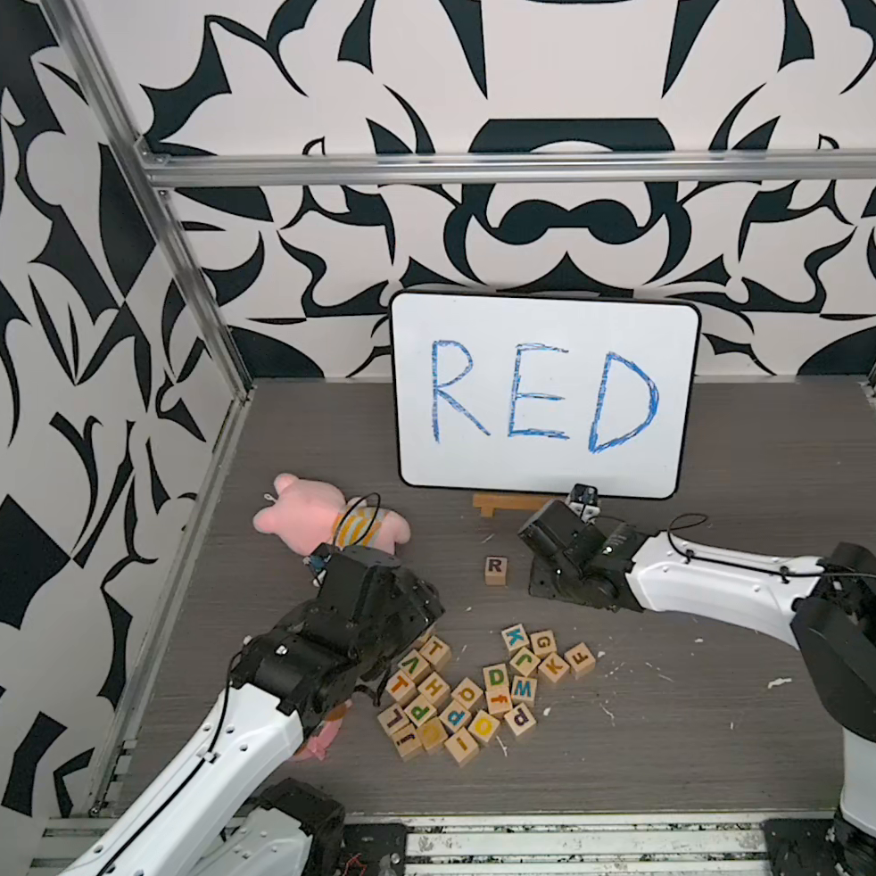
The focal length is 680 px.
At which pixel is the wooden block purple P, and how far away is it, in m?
(519, 719), 0.830 m
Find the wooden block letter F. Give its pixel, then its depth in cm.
(580, 657), 87.8 cm
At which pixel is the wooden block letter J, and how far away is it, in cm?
(524, 662), 87.6 cm
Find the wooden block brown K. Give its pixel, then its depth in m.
(554, 666), 0.872 m
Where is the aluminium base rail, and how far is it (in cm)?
(722, 863), 76.4 cm
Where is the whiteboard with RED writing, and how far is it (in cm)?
(495, 392), 95.5 cm
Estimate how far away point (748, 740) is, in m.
0.843
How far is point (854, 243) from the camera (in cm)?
106.5
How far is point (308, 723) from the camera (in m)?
0.550
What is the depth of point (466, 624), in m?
0.948
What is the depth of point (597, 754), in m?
0.835
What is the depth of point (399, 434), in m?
0.986
